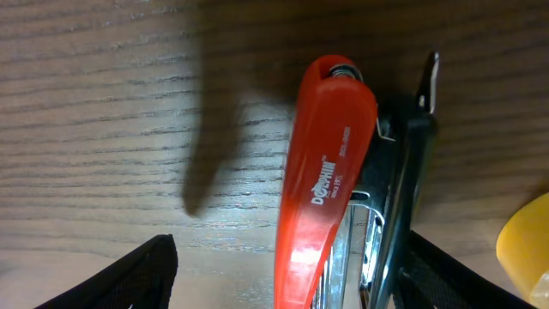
Find a red stapler and give the pixel.
[324, 172]
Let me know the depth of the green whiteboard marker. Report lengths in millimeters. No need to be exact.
Not found
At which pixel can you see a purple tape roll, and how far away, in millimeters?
Not visible
